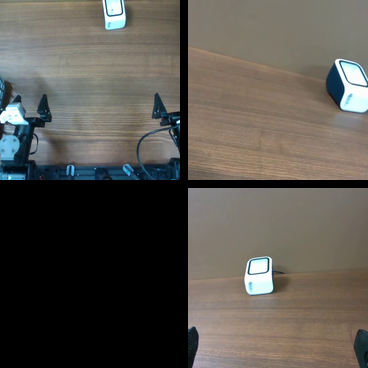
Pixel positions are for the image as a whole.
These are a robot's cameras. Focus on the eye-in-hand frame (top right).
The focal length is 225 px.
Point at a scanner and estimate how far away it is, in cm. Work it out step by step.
Location: (349, 85)
Edges: (335, 61), (361, 111)
Apparent size = sqrt((361 - 335)**2 + (111 - 61)**2) = 56 px
Real size ~ 14.0 cm
Depth = focal length * real size / apparent size = 225 * 14.0 / 56 = 56.2 cm
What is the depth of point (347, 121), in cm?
50.7
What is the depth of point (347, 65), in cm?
57.8
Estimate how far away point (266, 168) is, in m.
0.320
